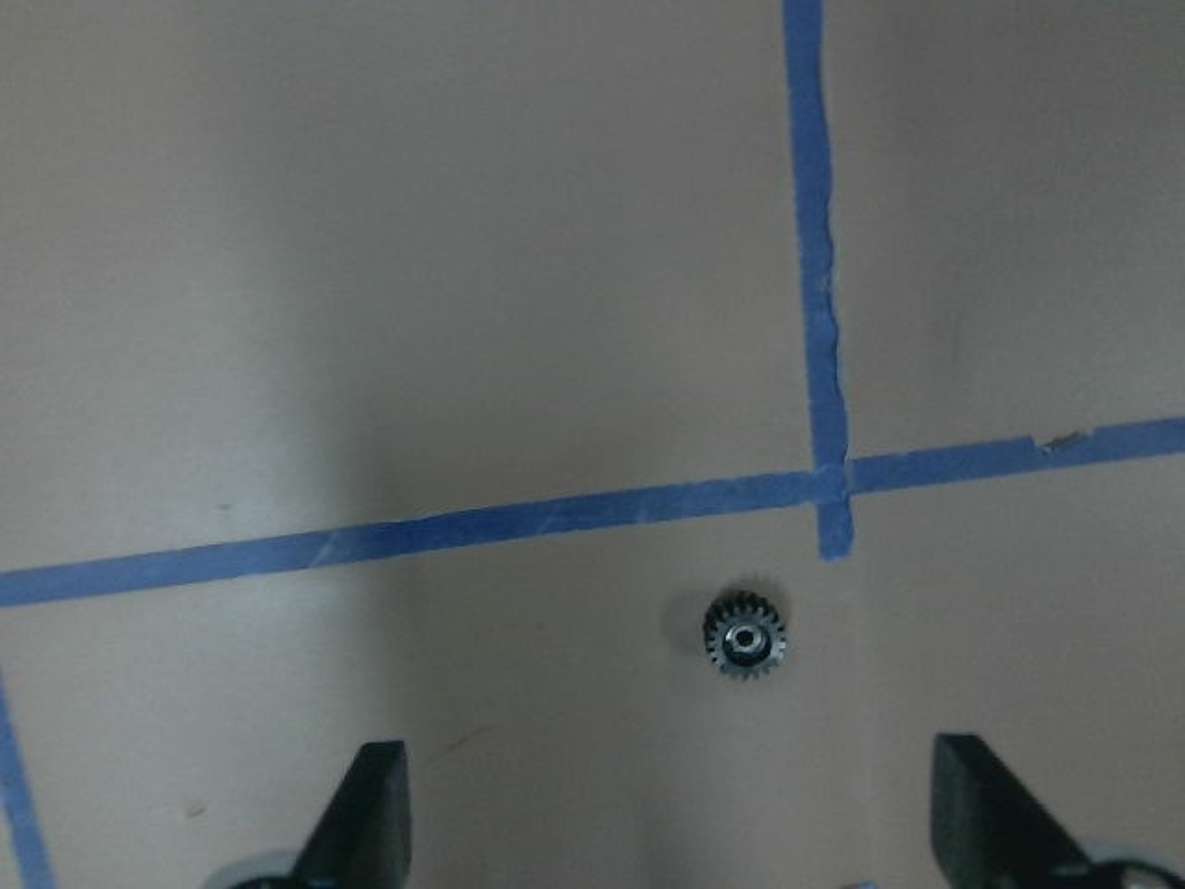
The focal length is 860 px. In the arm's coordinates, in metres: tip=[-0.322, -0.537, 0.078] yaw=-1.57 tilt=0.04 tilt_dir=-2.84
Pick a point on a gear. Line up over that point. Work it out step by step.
Gear: pixel (743, 625)
Spot straight below the gripper: (640, 611)
Gap right in the image ≈ 0.027 m
Gap up in the image ≈ -0.002 m
Image right, in the arm's axes = (cos(yaw), sin(yaw)) = (cos(-1.57), sin(-1.57)) = (0.001, -1.000)
Image up, in the arm's axes = (-sin(yaw), cos(yaw)) = (1.000, 0.001)
Move = gap right × image right + gap up × image up = 0.027 × (0.001, -1.000) + (-0.002) × (1.000, 0.001) = (-0.002, -0.027) m
Target = tip + move = (-0.322, -0.537) + (-0.002, -0.027) = (-0.324, -0.564) m
Distance to move = √((-0.002)² + (-0.027)²) = 0.027 m
Lined up before the move (within 0.02 m)? 0.027 ≥ 0.02, so no
